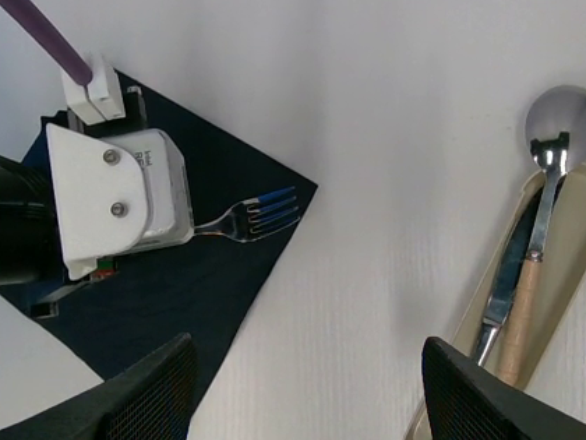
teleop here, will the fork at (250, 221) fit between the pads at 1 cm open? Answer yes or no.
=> No.
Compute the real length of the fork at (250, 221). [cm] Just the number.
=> 6.6
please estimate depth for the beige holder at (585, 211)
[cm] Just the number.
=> 29.3
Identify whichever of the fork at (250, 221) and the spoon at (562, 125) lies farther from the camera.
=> fork
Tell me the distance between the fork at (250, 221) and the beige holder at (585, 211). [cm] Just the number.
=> 19.7
